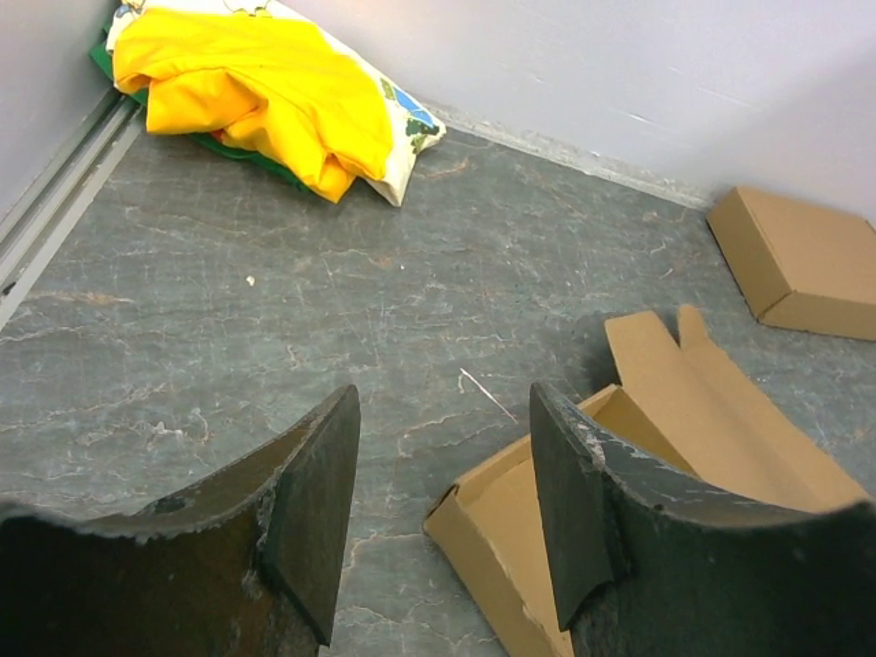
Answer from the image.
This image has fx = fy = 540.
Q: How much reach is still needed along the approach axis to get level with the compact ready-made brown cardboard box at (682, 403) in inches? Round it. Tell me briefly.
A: About 7 inches, forward only.
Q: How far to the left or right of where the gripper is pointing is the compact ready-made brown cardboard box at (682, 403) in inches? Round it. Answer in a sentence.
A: I'd say 9 inches right.
